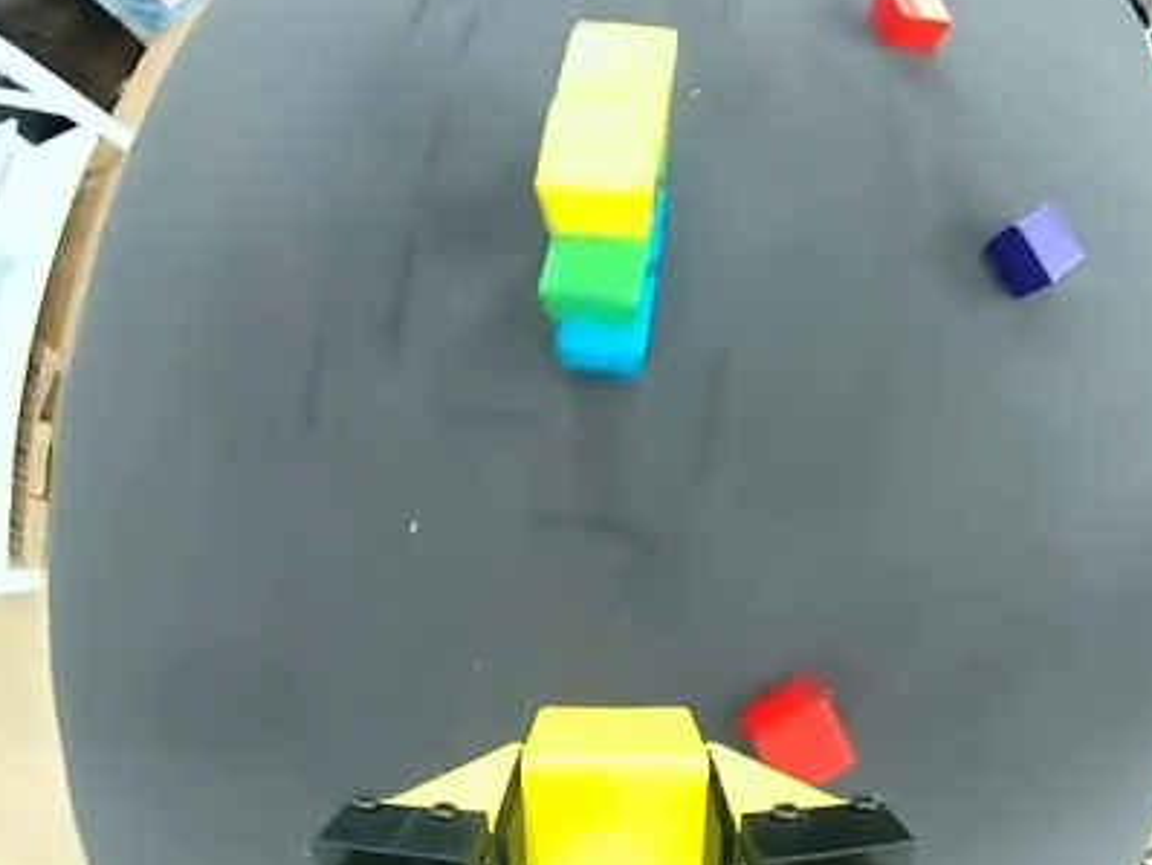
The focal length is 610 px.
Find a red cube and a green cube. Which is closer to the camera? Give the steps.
Red cube: at (794, 727), depth ≈ 20.2 cm
Green cube: at (589, 276), depth ≈ 16.9 cm
Depths: 16.9 < 20.2
Answer: green cube
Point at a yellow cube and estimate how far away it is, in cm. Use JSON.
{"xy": [600, 146], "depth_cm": 13.9}
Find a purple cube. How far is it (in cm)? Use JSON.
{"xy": [1037, 250], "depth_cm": 19.3}
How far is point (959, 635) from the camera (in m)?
0.228
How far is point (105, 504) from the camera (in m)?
0.234
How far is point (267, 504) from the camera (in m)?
0.233
